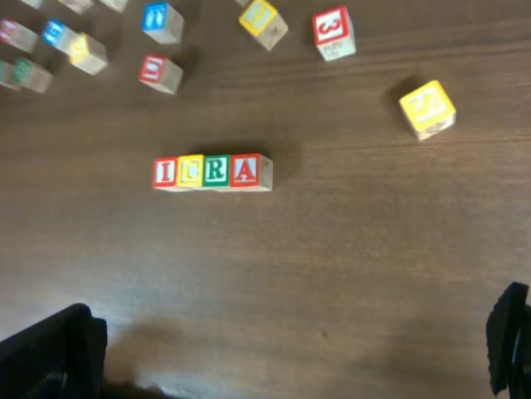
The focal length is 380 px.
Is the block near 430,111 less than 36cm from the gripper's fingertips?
Yes.
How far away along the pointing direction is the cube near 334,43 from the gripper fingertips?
28.0cm.
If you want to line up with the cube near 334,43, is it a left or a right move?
I'd say right.
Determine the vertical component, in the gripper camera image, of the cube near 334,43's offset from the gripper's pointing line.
A correction of 5.3cm up.
